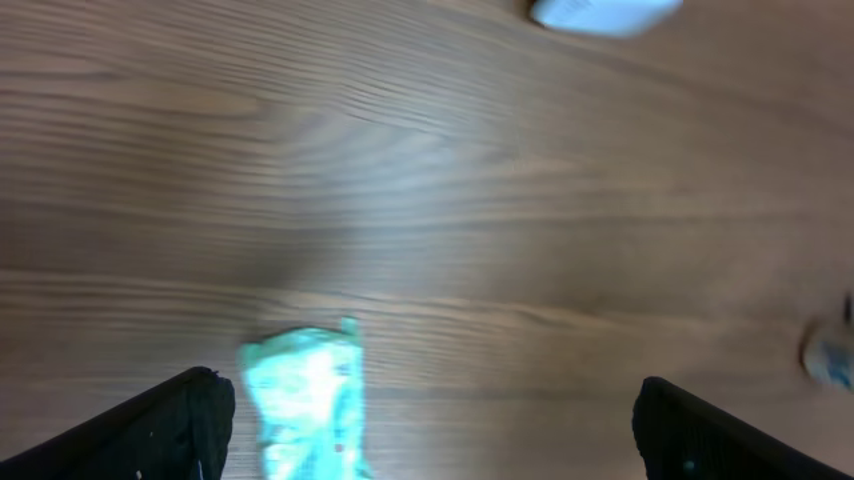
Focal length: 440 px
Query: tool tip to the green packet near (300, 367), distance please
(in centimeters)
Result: 21.2 centimeters
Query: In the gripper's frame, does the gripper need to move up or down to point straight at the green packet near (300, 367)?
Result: down
